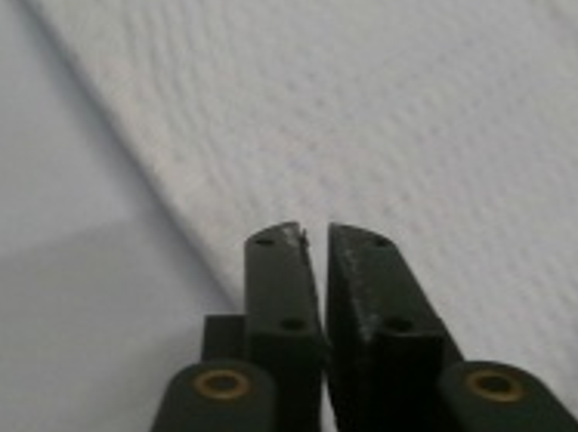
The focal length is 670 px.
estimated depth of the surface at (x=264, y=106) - 0.149 metres.
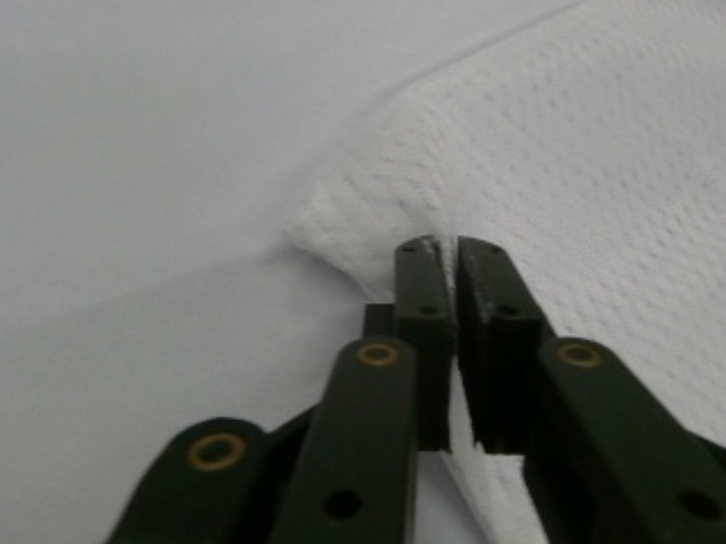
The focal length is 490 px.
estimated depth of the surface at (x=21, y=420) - 0.102 metres.
